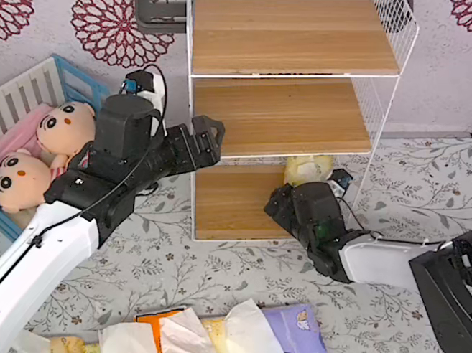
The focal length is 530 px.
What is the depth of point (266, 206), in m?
0.964
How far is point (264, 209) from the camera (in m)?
0.962
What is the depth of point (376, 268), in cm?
69.5
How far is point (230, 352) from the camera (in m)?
0.859
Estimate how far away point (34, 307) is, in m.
0.514
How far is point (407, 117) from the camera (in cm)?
126.2
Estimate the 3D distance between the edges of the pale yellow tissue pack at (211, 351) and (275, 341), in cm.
10.5
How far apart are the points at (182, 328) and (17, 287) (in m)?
0.421
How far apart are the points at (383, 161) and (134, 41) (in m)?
0.604
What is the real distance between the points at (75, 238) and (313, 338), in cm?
49.8
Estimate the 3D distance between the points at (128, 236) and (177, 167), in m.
0.386
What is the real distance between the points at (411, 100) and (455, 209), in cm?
27.7
